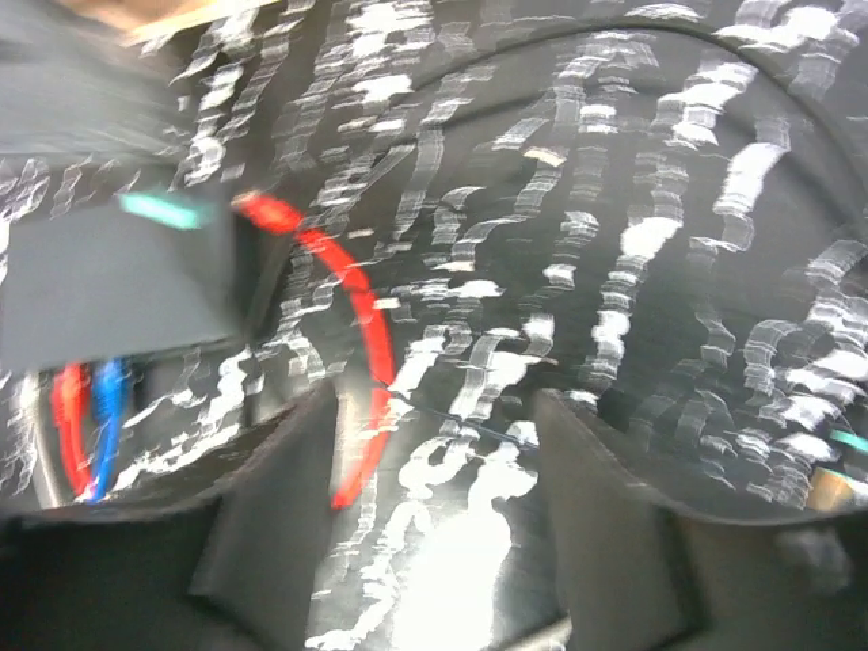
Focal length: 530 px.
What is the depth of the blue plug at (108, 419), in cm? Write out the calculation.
Real size ≈ 7.9 cm
Edges: (106, 492), (110, 361)
Size in pixels = sqrt((110 - 106)^2 + (492 - 361)^2) = 131 px
Distance = focal length * real size / size in pixels = 530 * 7.9 / 131 = 32.0 cm
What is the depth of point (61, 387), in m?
0.340
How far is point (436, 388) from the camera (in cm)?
30.2
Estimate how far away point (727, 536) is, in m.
0.047
